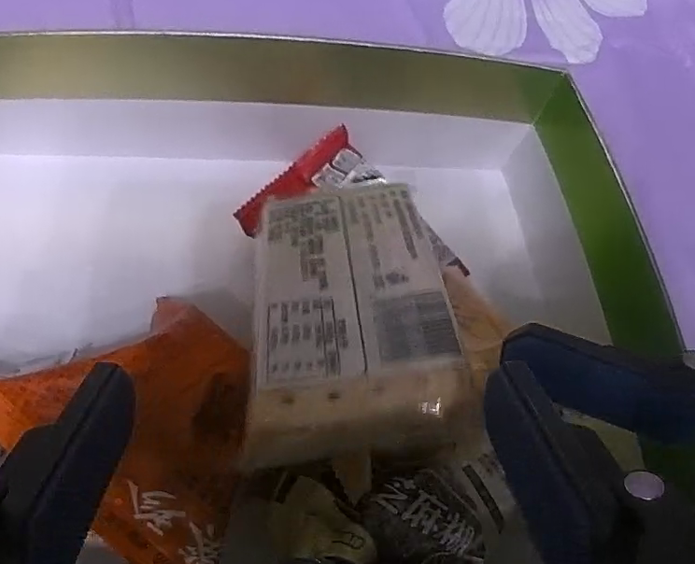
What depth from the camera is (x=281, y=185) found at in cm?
23.0

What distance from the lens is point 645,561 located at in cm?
6.1

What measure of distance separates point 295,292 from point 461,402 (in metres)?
0.056

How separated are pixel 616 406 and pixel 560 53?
293 millimetres

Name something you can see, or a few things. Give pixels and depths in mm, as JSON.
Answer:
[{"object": "cracker pack", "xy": [355, 317], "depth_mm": 153}, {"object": "box", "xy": [224, 67], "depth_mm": 197}]

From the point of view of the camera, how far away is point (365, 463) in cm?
14.9

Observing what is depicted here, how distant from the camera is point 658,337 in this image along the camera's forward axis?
0.578 feet

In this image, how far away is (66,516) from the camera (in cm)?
7.8

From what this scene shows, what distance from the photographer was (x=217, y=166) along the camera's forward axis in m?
0.241

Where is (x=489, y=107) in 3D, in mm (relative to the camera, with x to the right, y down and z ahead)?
(62, -74, 235)

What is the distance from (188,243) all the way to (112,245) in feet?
0.101

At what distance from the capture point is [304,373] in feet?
0.464

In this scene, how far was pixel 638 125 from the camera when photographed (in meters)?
0.320

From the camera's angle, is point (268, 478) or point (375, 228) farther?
point (375, 228)

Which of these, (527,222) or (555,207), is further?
(527,222)

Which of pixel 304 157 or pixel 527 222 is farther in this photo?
pixel 527 222

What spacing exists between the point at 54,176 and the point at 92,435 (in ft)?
0.548

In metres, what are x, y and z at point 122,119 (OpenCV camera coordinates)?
(-0.090, -0.064, 0.211)
